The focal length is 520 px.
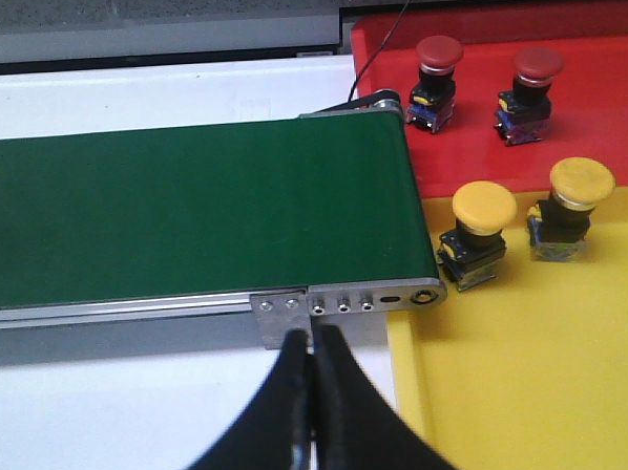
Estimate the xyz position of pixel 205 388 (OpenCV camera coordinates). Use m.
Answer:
(-0.071, 0.100, 0.338)

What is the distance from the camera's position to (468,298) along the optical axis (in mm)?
363

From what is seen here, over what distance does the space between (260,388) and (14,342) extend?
1.146 ft

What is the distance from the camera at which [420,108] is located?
0.449 metres

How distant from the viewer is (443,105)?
444mm

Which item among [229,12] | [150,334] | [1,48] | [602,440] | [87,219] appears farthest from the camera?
[1,48]

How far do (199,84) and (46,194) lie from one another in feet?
0.770

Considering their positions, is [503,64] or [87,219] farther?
[503,64]

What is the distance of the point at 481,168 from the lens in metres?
0.434

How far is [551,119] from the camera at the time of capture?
0.468m

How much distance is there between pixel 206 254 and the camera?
1.034 feet

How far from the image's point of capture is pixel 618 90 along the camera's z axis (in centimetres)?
48.8

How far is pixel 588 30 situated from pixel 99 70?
1.701ft

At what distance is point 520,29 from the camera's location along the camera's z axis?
534mm

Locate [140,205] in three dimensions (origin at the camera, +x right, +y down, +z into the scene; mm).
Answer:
(-115, -20, 342)

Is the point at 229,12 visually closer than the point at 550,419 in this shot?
No

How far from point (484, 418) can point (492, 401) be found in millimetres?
12

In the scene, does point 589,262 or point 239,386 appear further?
point 589,262

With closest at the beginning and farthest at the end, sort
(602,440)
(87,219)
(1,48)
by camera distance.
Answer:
(602,440), (87,219), (1,48)

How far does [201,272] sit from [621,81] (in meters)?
0.440

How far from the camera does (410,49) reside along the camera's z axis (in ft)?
1.800

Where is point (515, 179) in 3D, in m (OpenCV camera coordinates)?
(0.151, -0.041, 0.390)

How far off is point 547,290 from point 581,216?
5.8 cm
